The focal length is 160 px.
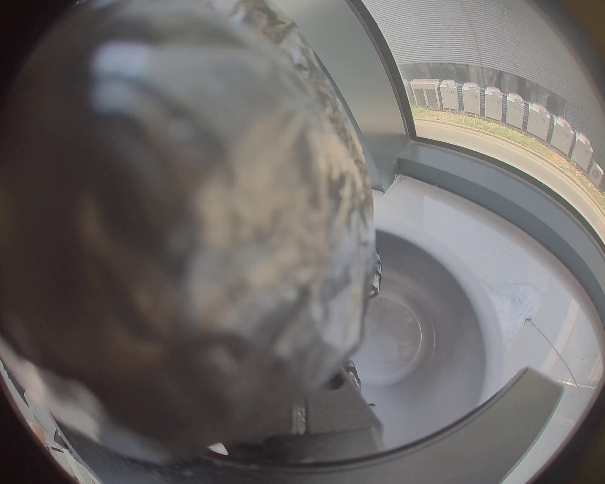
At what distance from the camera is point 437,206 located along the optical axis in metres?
0.28

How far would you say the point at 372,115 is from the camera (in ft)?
0.77

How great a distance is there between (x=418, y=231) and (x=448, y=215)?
76mm

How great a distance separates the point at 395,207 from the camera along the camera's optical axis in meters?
0.34

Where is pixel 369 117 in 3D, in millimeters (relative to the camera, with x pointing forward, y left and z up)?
(236, -123, 222)

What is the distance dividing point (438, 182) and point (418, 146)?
101mm

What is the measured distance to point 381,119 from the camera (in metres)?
0.25

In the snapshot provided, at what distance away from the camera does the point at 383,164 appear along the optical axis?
31.4 cm

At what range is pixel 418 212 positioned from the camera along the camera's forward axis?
30.5 centimetres

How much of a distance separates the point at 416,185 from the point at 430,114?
16.7 cm

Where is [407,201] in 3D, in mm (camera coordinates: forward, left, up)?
(330, -245, 91)

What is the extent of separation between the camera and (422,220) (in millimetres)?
294

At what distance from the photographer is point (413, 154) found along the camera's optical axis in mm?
304

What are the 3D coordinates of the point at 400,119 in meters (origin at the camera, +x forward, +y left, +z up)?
(0.271, -0.218, 0.266)

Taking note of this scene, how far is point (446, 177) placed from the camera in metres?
0.26
